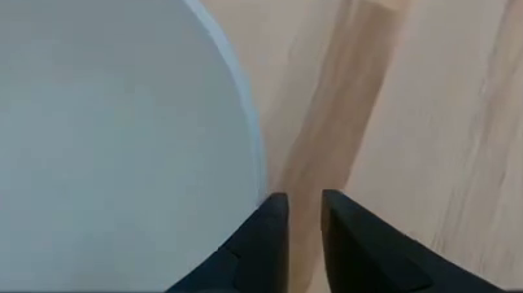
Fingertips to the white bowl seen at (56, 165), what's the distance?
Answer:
roughly 10.9 centimetres
